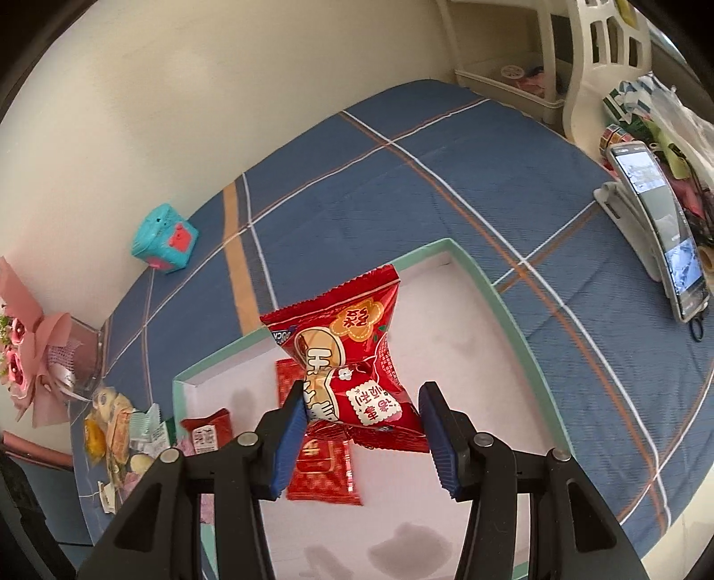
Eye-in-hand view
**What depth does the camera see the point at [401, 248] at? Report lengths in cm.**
23.0

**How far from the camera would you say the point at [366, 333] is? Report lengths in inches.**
4.2

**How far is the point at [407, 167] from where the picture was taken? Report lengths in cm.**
26.6

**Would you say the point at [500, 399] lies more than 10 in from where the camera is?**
No.

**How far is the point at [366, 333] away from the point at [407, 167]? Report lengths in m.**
0.237

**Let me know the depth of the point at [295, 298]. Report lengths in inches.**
9.8

